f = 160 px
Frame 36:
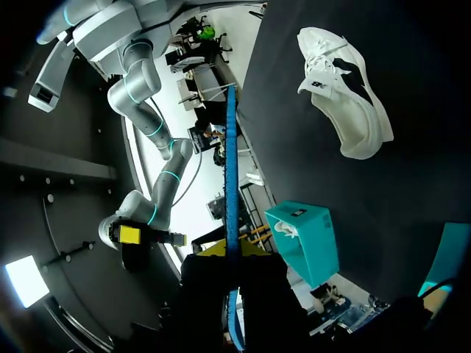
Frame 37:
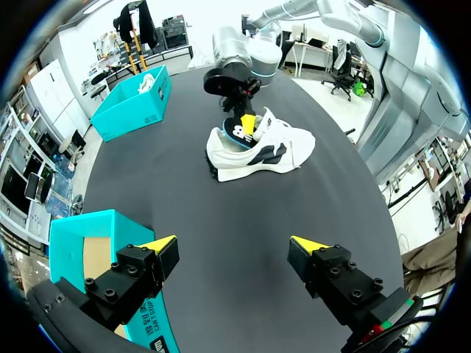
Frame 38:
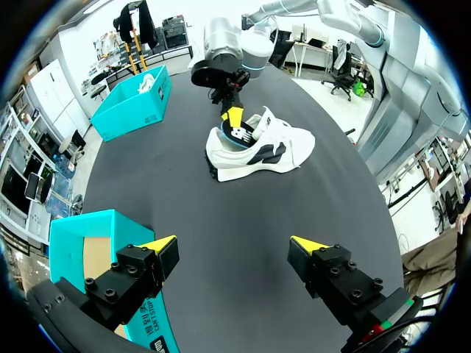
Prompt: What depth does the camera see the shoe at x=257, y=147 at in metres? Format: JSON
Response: {"result_m": 0.3}

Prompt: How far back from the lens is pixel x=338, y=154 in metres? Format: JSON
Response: {"result_m": 0.4}

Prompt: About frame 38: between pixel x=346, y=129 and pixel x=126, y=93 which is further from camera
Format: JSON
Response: {"result": "pixel x=346, y=129"}

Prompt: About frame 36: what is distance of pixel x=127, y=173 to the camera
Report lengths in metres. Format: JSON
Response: {"result_m": 2.8}

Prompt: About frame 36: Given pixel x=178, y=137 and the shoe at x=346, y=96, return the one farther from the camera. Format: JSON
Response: {"result": "pixel x=178, y=137"}

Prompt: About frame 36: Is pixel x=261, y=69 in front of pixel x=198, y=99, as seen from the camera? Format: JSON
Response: {"result": true}

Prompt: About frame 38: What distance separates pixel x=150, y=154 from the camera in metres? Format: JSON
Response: {"result_m": 0.4}

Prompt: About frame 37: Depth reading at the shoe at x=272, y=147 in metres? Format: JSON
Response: {"result_m": 0.3}

